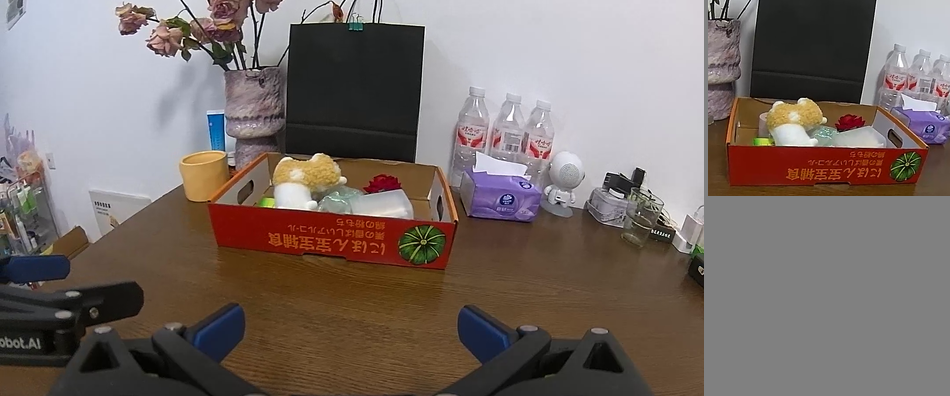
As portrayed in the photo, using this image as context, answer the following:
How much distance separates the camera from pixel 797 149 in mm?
394

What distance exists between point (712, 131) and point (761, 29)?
0.249 meters

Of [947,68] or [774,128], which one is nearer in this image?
[774,128]

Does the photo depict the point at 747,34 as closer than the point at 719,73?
No

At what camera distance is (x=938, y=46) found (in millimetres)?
786

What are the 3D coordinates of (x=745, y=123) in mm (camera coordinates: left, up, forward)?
(185, -54, 599)

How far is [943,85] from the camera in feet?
2.491

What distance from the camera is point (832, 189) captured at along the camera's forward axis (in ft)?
1.389

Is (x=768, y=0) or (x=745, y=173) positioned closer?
(x=745, y=173)

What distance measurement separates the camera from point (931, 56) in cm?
79.2

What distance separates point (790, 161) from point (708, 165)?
156 millimetres

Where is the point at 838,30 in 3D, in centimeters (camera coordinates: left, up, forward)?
(-2.3, 15.2, 61.4)

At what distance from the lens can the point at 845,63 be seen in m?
0.634

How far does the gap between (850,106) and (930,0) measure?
40.7 centimetres

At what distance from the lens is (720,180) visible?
40.0 cm

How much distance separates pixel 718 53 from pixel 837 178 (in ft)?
1.239

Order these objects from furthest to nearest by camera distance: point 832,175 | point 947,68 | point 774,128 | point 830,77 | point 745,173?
point 947,68 → point 830,77 → point 774,128 → point 832,175 → point 745,173

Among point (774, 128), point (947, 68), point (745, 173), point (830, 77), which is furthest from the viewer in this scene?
point (947, 68)

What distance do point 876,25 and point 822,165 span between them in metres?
0.472

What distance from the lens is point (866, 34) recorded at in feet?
2.042

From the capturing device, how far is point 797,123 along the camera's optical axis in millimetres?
472

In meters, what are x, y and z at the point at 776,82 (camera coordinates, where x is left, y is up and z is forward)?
(0.116, 0.036, 0.622)

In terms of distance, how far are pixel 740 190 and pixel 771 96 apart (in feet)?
0.931
